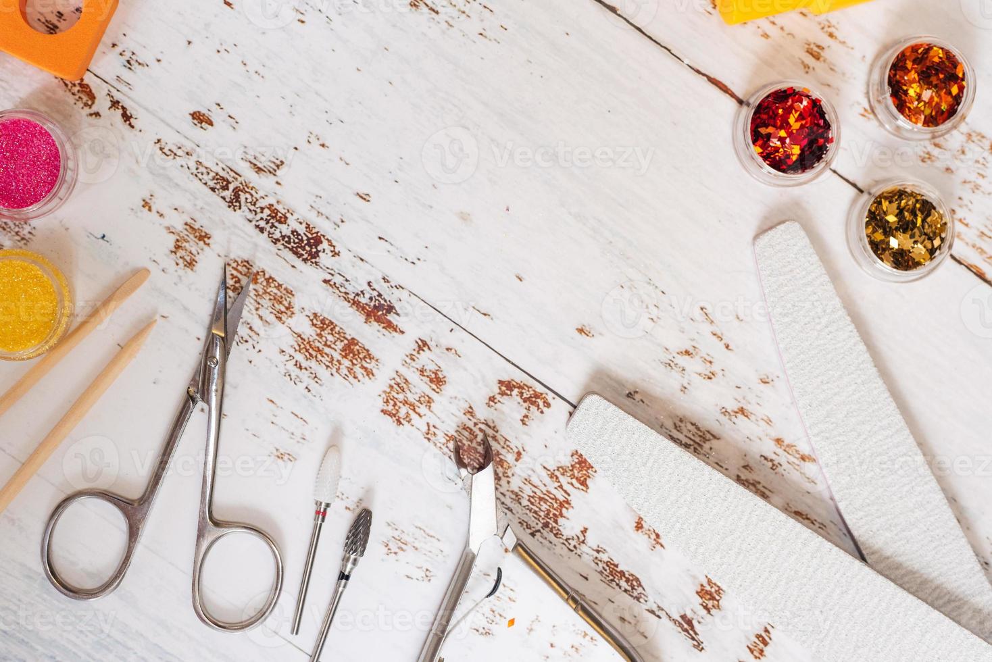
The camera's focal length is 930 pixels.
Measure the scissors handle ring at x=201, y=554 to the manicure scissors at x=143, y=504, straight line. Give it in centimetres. Roughly 1.9cm.
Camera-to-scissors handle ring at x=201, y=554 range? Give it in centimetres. Roughly 23.6cm.
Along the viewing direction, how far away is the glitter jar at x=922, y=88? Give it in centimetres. Roughly 22.8cm.
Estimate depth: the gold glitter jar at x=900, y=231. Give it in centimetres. Roughly 22.9cm.
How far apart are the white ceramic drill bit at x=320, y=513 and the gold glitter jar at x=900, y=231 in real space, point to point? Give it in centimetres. Roughly 16.0cm.
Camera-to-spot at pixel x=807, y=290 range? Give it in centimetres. Roughly 23.3cm.
